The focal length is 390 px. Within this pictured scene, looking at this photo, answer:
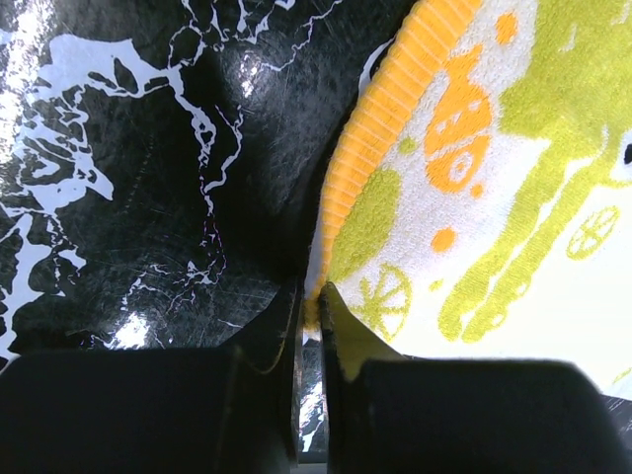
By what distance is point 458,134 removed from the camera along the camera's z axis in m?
0.14

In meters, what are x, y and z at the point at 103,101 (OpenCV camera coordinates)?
(-0.055, -0.036, 0.098)

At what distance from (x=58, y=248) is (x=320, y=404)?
0.14 meters

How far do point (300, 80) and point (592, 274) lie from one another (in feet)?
0.69

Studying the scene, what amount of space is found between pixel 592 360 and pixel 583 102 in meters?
0.22

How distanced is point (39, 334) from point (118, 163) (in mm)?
66

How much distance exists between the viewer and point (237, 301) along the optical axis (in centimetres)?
14.7

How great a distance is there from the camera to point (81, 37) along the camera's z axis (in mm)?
90

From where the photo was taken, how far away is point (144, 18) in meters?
0.09

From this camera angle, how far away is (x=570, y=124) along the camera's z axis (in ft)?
0.51

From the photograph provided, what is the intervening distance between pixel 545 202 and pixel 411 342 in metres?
0.09

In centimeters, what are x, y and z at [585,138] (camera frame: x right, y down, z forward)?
(11.3, -4.3, 16.1)

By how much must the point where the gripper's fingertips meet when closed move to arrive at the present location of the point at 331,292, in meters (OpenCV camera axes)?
(0.007, 0.000, -0.010)

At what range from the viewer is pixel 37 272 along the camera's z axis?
115mm

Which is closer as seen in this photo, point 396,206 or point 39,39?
point 39,39

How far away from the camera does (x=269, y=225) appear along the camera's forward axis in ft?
0.44

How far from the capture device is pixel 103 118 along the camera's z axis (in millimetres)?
100

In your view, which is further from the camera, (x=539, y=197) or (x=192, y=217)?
(x=539, y=197)

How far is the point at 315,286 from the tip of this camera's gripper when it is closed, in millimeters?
2

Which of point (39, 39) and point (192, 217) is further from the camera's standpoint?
point (192, 217)

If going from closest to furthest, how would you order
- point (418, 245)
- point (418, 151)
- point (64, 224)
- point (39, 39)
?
point (39, 39) → point (64, 224) → point (418, 151) → point (418, 245)

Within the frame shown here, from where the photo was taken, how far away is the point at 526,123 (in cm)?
14.7

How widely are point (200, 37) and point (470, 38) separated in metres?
0.08

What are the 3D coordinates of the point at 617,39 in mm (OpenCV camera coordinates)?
(111, -75, 141)

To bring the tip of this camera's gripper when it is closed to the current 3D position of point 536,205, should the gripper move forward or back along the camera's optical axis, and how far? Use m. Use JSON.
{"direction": "forward", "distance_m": 0.024}

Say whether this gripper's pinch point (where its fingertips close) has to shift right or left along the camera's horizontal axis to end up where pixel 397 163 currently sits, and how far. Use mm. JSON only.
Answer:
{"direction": "right", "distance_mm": 30}

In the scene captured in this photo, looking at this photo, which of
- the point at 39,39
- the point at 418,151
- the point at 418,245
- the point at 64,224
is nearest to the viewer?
the point at 39,39
